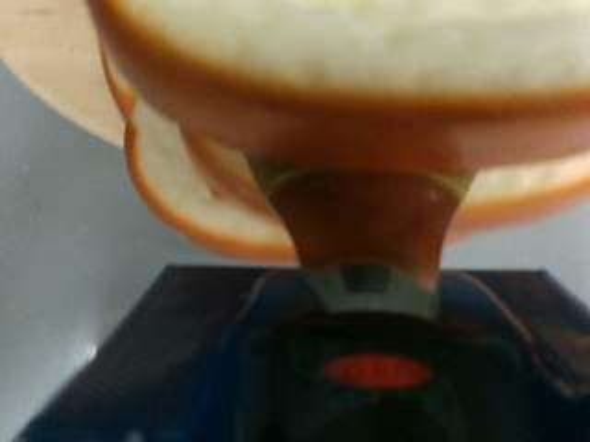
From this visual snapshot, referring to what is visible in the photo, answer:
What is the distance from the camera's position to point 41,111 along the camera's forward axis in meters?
0.150

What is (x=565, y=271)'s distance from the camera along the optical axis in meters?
0.148

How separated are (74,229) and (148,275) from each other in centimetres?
2.3

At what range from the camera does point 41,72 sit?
0.447 feet

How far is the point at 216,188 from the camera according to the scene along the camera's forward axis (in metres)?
0.108

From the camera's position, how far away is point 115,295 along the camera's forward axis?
145mm

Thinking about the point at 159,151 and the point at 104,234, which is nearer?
the point at 159,151

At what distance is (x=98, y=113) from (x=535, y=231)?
0.113 meters

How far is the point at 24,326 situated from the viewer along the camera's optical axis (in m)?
0.144

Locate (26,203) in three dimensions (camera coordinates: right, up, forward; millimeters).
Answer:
(-72, 4, 147)

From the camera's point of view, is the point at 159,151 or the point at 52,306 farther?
the point at 52,306

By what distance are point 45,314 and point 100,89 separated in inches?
2.30

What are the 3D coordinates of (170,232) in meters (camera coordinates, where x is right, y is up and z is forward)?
(-0.035, -0.003, 0.146)

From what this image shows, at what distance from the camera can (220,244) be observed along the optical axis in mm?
113

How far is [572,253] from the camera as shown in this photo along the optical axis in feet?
0.485

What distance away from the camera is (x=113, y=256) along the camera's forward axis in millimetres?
146

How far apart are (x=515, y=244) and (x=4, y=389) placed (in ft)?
0.443

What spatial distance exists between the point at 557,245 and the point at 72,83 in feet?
0.420

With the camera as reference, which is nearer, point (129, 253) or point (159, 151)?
point (159, 151)

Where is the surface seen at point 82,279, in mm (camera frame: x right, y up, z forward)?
(-57, -15, 145)
